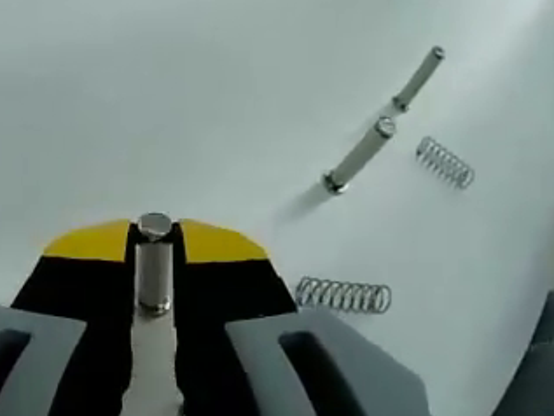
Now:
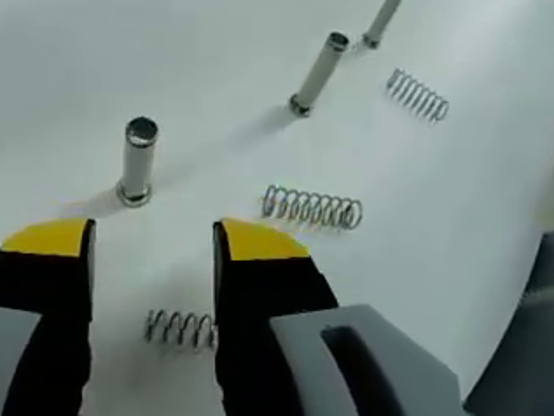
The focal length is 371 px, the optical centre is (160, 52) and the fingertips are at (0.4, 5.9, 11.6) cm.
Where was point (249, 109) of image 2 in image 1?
[281, 188]
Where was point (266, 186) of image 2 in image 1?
[300, 277]
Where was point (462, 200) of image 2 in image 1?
[479, 271]
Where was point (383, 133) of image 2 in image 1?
[412, 208]
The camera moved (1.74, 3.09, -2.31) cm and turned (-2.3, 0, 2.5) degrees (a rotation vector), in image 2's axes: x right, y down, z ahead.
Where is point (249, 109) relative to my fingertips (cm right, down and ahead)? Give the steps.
Same point in image 1: (281, 188)
Lens distortion: too large to triangulate
Depth by eye ≈ 21.4 cm
Right of the camera ≈ 5.3 cm
Down from the camera ≈ 3.4 cm
Offset = (right, down, depth) − fingertips = (5.3, 3.4, 21.4) − (0.4, 5.9, 11.6) = (4.9, -2.5, 9.8) cm
Between the fingers? no
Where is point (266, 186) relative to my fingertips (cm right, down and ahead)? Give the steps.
Same point in image 1: (300, 277)
Lens distortion: too large to triangulate
Depth by eye ≈ 17.9 cm
Right of the camera ≈ 5.5 cm
Down from the camera ≈ 7.0 cm
Offset = (right, down, depth) − fingertips = (5.5, 7.0, 17.9) − (0.4, 5.9, 11.6) = (5.1, 1.1, 6.3) cm
Between the fingers? no
